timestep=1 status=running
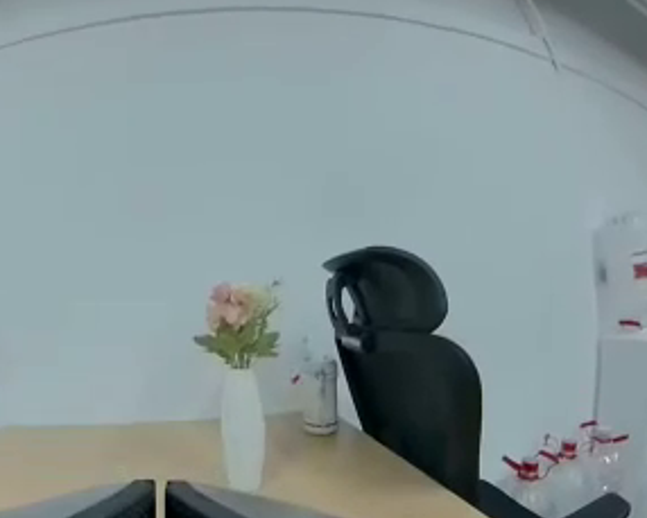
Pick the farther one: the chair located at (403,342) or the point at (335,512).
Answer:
The chair located at (403,342)
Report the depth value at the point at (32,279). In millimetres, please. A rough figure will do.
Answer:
741 mm
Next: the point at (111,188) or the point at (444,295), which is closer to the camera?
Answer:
The point at (444,295)
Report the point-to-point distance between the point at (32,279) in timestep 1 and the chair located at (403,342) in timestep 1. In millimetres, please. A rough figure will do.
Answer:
971 mm
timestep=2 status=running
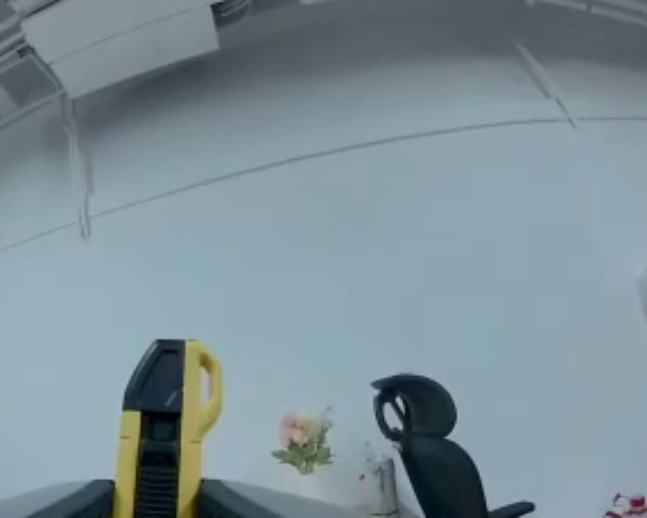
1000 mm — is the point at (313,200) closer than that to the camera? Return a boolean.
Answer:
False
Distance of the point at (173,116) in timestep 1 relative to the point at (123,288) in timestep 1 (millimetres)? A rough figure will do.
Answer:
565 mm
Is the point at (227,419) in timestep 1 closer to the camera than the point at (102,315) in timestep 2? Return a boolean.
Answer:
True
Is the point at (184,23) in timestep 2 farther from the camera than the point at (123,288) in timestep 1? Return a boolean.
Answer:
True
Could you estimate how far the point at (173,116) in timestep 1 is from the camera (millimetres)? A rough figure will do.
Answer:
983 mm
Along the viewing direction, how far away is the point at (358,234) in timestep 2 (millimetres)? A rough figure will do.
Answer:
1455 mm
